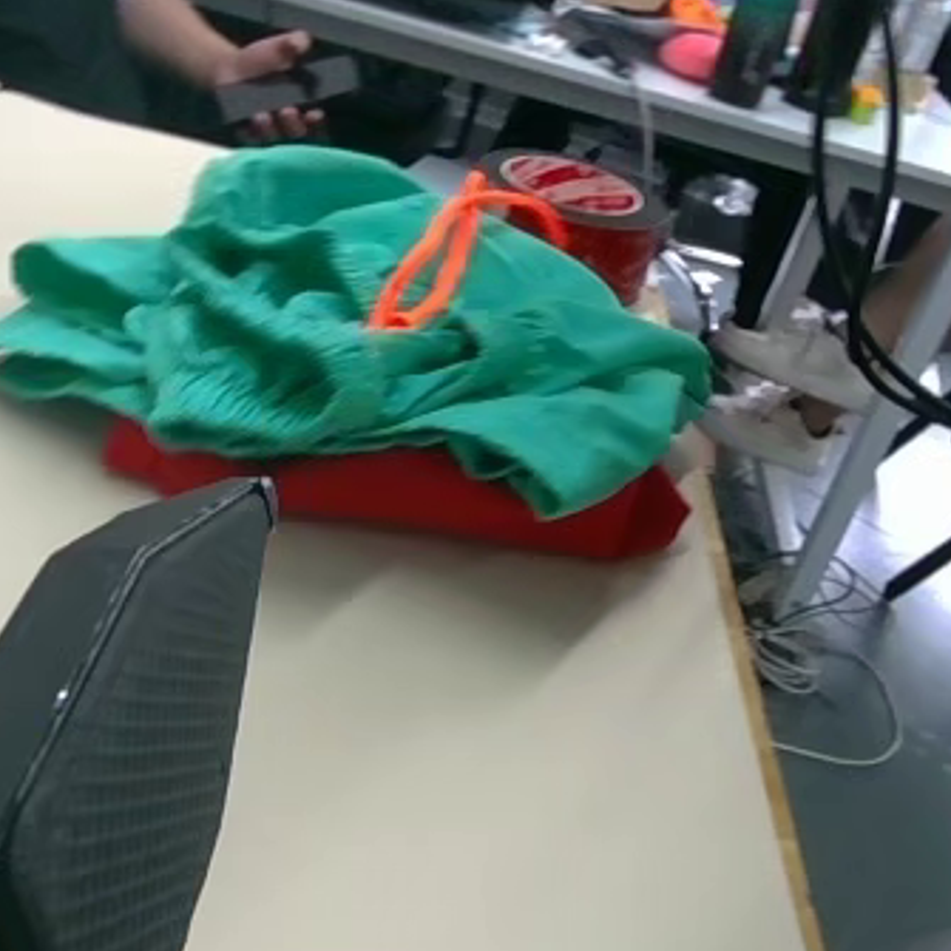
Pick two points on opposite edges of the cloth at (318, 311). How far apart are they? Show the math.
True size ≈ 26.0 cm
Endpoints: (15, 256), (708, 382)
Size in pixels = √((708 - 15)² + (382 - 256)²) = 704 px
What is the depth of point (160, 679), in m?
0.073
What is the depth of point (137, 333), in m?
0.382
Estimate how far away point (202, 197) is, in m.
0.435
